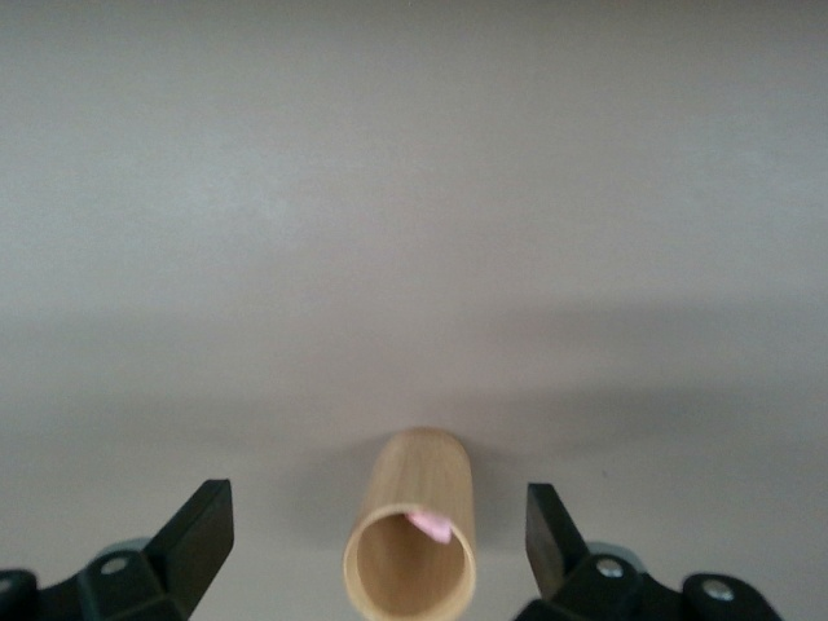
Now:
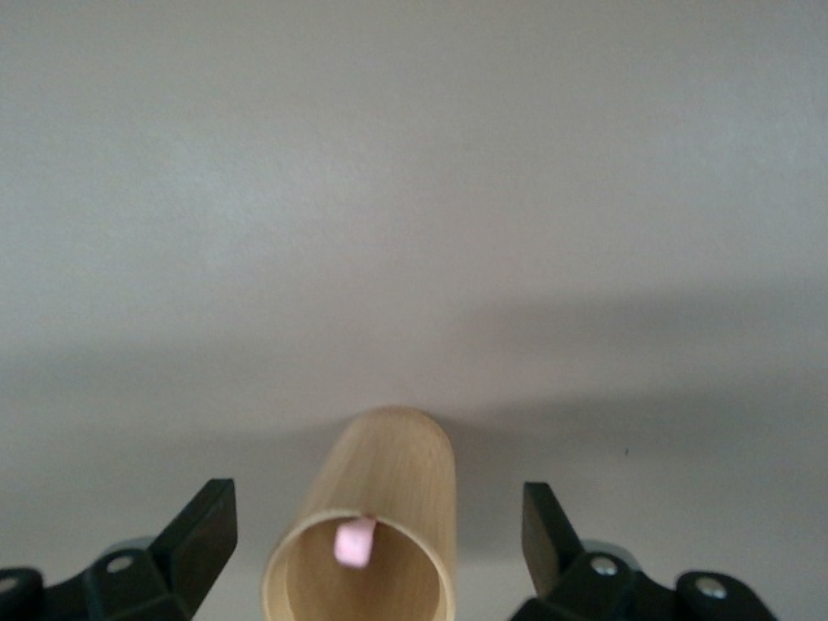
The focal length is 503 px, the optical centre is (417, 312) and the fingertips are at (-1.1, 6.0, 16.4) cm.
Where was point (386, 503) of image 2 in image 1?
[432, 503]
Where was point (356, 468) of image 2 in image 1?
[407, 475]
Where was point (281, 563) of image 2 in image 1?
[357, 546]
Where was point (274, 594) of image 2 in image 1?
[351, 570]
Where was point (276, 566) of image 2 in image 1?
[352, 550]
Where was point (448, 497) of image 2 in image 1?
[471, 502]
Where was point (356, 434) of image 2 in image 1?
[401, 447]
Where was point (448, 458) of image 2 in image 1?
[468, 474]
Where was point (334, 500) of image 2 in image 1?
[397, 496]
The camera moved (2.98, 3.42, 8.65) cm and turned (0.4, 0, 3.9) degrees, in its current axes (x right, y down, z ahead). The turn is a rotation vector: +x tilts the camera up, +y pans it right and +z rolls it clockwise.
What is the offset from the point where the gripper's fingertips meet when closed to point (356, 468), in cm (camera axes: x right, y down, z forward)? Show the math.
Match in image 1: (407, 475)
Lens distortion: small
With the camera's turn undone = (407, 475) rotated by (-0.4, 0, -3.9) degrees = (418, 479)
Parallax in x = 418 - 356 = 62 px
Pixels from centre = 418 - 417 = 1 px
Depth = (focal length · move right - pixels from centre · move ahead) / parallax = (503 · 2.98 - 1 · 8.65) / 62 = (1498.94 - 8.65) / 62 = 1490.29 / 62 = 24.0 cm
Right of the camera = (x - centre x) · depth / focal length = (356 - 417) · 24.0 / 503 = -2.9 cm
Down from the camera = (y - centre y) · depth / focal length = (468 - 312) · 24.0 / 503 = 7.4 cm
From the fingertips = (right, down, depth) - fingertips = (-2.9, 7.4, 24.0) - (-1.1, 6.0, 16.4) = (-1.8, 1.4, 7.6) cm
Would closing now pinch that exact spot? no
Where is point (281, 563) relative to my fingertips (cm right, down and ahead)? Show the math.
Match in image 1: (357, 546)
Lens distortion: small
With the camera's turn undone = (357, 546) rotated by (-0.4, 0, -3.9) degrees = (373, 554)
Parallax in x = 373 - 281 = 92 px
Pixels from centre = 373 - 417 = -44 px
Depth = (focal length · move right - pixels from centre · move ahead) / parallax = (503 · 2.98 - (-44) · 8.65) / 92 = (1498.94 - (-380.6)) / 92 = 1879.54 / 92 = 20.4 cm
Right of the camera = (x - centre x) · depth / focal length = (281 - 417) · 20.4 / 503 = -5.5 cm
Down from the camera = (y - centre y) · depth / focal length = (563 - 312) · 20.4 / 503 = 10.2 cm
From the fingertips = (right, down, depth) - fingertips = (-5.5, 10.2, 20.4) - (-1.1, 6.0, 16.4) = (-4.4, 4.2, 4.0) cm
Would closing now pinch that exact spot? no
